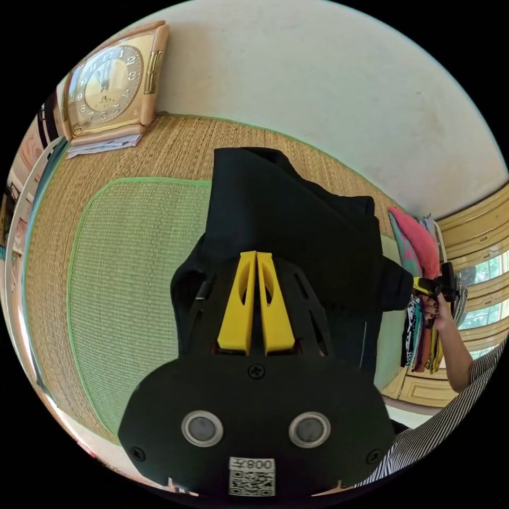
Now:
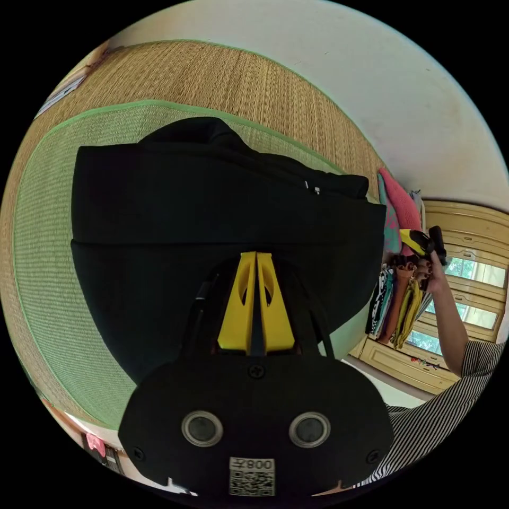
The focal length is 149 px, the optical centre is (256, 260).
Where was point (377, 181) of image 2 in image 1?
[389, 220]
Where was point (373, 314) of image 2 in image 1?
[407, 345]
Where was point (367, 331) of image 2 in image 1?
[402, 364]
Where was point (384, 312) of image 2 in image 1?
[417, 341]
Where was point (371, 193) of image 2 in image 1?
[385, 233]
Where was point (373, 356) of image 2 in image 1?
[412, 392]
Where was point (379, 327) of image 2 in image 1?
[414, 357]
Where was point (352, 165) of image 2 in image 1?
hidden
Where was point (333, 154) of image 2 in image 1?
hidden
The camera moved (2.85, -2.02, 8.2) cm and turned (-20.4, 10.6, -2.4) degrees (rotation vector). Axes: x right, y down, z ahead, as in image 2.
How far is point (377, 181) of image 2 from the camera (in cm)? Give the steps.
Match in image 1: (389, 220)
Lens distortion: too large to triangulate
Estimated depth: about 46.7 cm
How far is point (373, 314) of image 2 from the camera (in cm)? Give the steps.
Match in image 1: (407, 345)
Lens distortion: too large to triangulate
Estimated depth: about 59.4 cm
